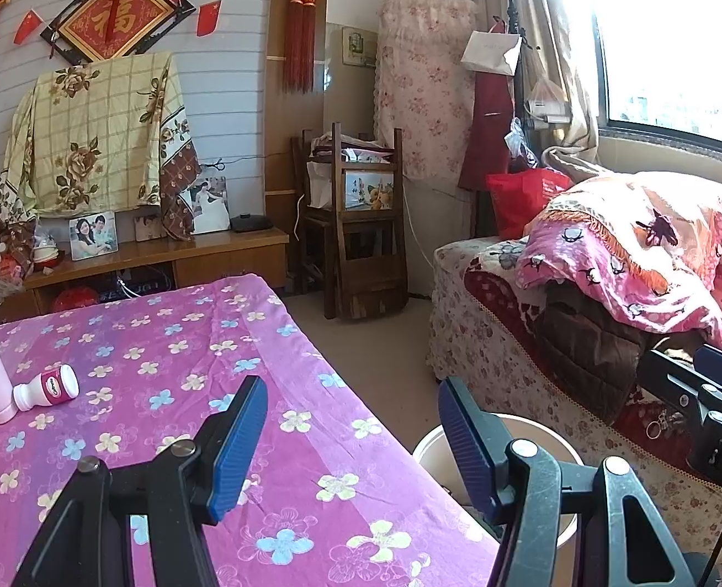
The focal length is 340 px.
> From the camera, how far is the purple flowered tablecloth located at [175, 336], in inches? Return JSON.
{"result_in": 21.2}
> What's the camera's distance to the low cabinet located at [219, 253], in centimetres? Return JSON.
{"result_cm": 141.4}
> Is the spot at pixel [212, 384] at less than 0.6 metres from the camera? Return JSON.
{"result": true}
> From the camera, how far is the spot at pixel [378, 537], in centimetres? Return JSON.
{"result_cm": 23.1}
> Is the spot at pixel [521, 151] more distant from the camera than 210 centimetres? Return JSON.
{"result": false}
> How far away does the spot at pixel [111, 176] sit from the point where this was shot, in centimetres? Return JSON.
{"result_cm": 118.8}
